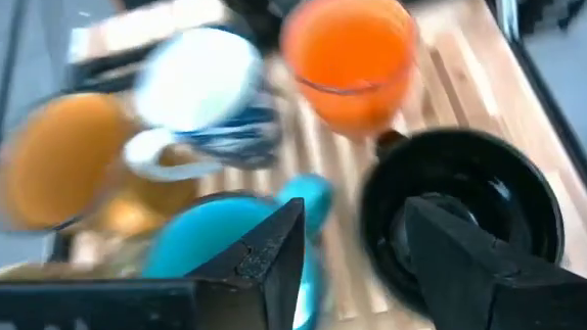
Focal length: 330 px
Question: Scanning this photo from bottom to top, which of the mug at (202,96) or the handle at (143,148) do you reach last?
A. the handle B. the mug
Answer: B

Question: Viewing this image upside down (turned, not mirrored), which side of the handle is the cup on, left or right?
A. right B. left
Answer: B

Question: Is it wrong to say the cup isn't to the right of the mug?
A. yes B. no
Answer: A

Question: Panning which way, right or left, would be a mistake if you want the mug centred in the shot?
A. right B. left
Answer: A

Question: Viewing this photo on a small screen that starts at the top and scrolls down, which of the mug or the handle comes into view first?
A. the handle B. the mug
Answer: B

